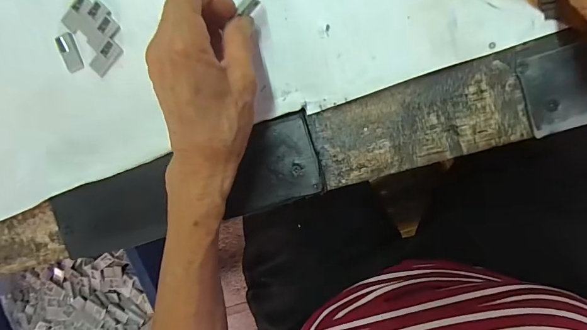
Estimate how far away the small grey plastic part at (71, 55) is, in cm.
27.4
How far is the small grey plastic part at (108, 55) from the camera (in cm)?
27.3
